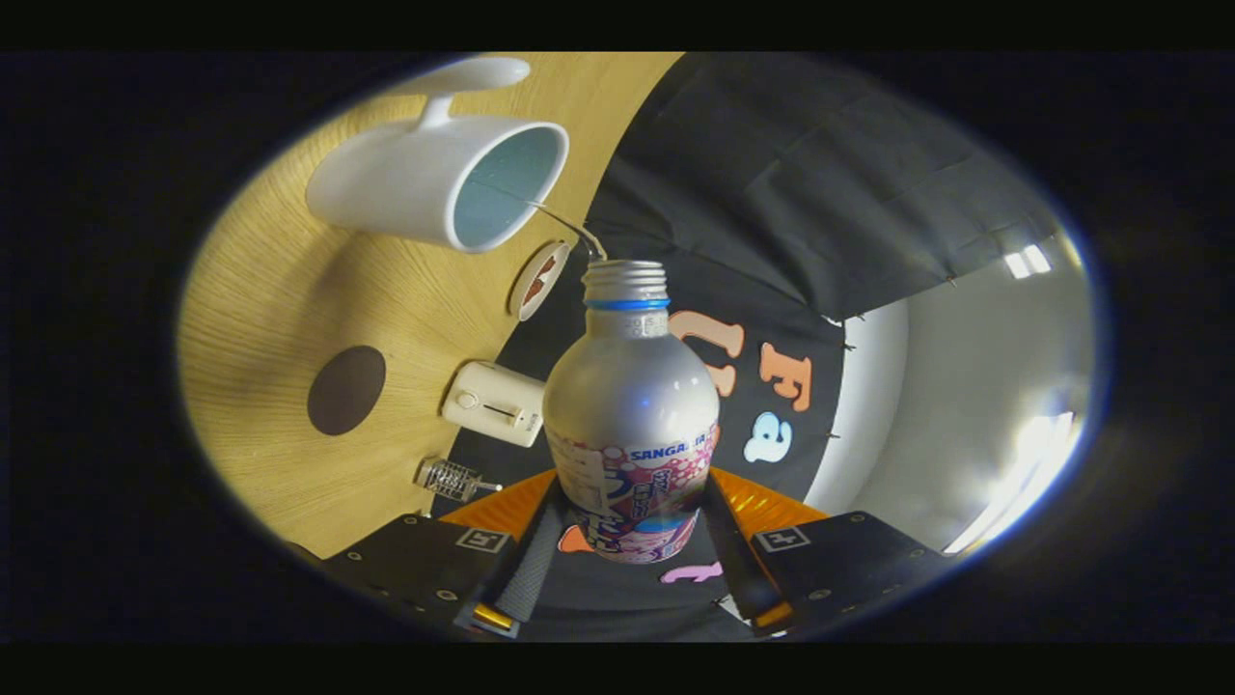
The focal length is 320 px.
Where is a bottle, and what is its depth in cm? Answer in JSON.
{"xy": [632, 403], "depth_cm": 9.2}
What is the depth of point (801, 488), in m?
0.947
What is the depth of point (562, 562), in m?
0.707
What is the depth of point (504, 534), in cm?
7.7
